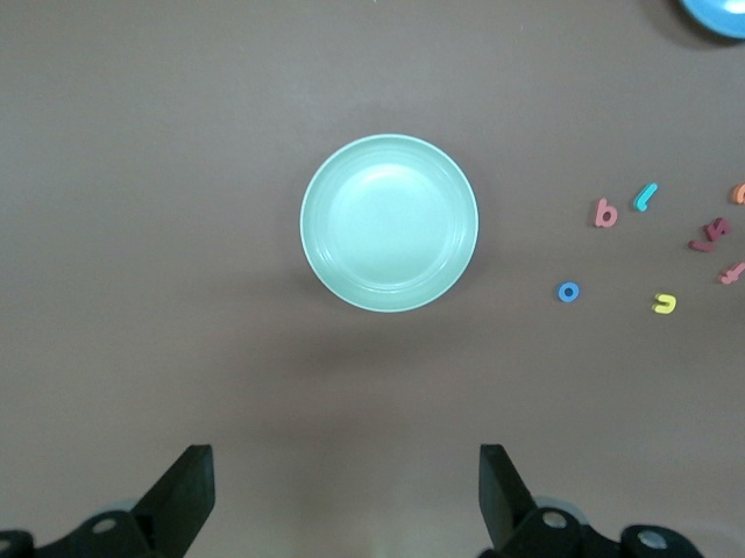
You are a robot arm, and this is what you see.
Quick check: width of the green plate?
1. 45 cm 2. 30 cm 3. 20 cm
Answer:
3
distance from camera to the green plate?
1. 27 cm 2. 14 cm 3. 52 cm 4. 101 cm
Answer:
3
